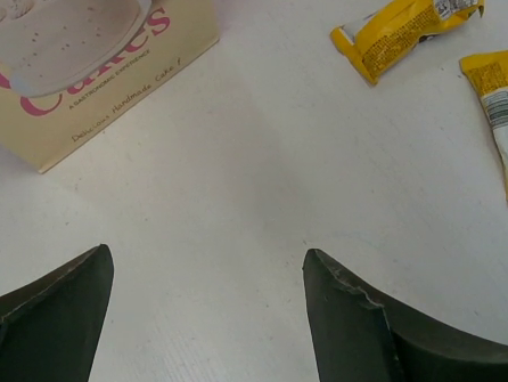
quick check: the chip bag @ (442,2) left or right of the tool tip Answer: right
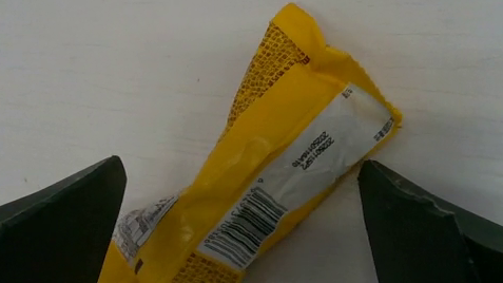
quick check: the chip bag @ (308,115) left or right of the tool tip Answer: right
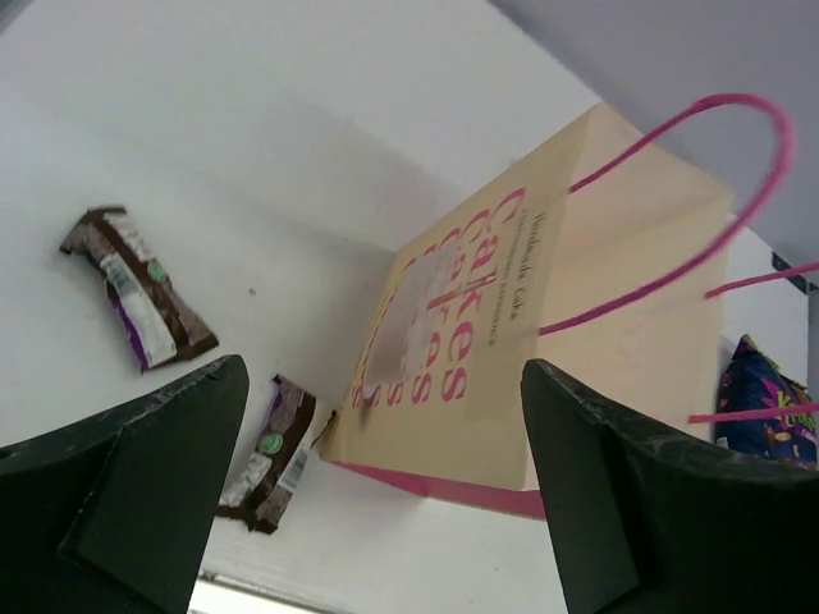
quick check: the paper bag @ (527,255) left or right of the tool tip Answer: right
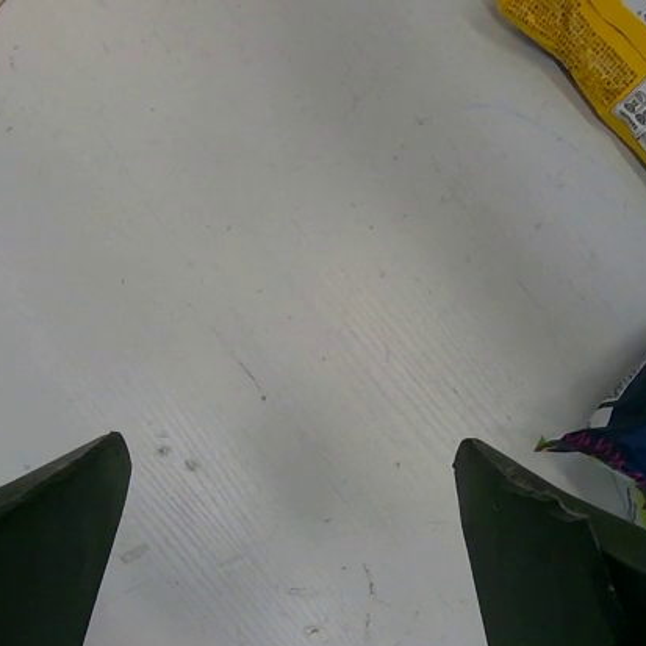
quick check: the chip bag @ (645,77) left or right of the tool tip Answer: right
